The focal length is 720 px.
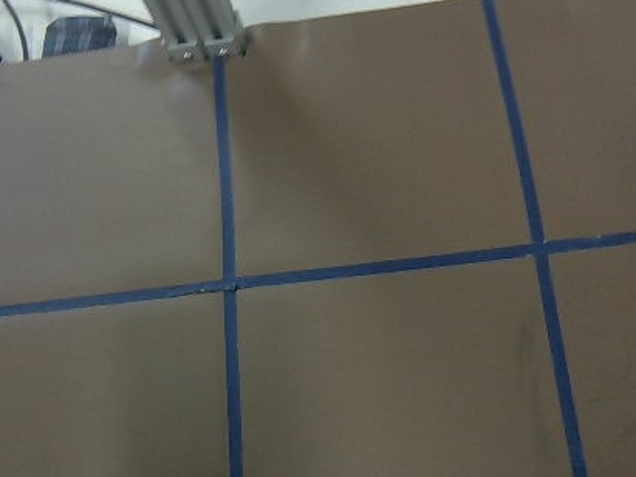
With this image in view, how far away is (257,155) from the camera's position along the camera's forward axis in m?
0.606

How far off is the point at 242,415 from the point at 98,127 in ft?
0.931

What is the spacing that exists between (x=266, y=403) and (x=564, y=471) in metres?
0.218

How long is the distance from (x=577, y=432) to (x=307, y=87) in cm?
35.1

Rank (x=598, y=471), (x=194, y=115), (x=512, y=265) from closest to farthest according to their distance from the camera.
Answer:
(x=598, y=471) < (x=512, y=265) < (x=194, y=115)

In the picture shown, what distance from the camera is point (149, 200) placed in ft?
1.982

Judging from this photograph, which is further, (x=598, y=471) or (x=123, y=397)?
(x=123, y=397)

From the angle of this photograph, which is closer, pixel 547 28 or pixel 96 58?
pixel 547 28

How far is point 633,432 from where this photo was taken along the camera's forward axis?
494mm

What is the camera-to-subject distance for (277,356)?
0.545 metres

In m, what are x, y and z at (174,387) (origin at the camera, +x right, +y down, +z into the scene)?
(-0.110, 0.114, 0.546)

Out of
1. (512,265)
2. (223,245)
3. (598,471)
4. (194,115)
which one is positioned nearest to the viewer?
(598,471)

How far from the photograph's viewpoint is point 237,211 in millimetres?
591

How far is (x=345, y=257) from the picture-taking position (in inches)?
22.27

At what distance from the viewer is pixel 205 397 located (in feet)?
1.774

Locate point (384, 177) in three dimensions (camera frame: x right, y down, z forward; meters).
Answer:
(0.054, -0.049, 0.585)

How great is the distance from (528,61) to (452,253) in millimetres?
179

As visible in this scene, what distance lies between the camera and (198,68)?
643 mm

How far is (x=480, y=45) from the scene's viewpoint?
617mm

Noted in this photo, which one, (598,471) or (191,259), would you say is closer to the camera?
(598,471)

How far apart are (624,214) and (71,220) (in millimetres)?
443

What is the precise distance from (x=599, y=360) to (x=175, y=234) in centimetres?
34.1

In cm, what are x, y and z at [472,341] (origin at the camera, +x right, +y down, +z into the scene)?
(11.5, 7.7, 53.0)
